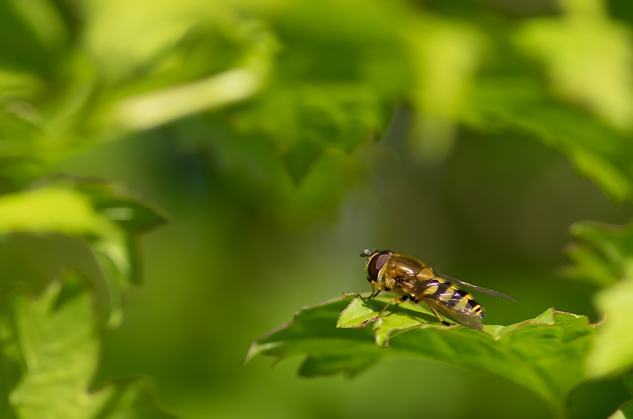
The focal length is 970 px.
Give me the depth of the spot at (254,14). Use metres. 0.075m
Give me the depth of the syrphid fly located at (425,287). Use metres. 0.074m
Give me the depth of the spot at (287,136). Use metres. 0.075m
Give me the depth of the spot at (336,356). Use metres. 0.063m
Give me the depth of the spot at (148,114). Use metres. 0.080m
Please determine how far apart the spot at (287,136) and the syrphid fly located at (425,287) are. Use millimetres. 16mm
